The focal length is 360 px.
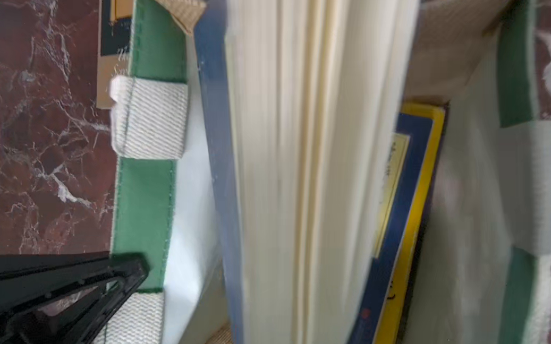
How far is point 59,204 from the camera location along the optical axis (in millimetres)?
522

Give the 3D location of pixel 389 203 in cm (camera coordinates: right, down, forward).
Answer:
(8.7, 2.3, 27.8)

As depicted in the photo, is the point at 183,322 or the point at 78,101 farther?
the point at 78,101

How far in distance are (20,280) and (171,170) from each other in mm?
86

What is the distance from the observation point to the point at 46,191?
0.53m

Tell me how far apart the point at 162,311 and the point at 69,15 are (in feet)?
1.56

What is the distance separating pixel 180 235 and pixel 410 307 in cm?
21.5

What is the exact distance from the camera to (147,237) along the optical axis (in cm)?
19.5

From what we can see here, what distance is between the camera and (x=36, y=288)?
0.548ft

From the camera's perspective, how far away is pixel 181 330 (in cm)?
21.5

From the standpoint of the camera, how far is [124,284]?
192 millimetres

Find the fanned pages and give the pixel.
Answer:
[308,133]

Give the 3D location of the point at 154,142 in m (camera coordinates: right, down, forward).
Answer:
(-0.062, -0.014, 0.183)

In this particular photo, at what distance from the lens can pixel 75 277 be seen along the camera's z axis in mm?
177

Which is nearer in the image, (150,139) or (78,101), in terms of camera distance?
(150,139)

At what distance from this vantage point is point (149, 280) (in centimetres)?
20.1

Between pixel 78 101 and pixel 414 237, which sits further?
pixel 78 101

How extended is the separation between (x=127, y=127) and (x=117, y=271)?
7.1 centimetres
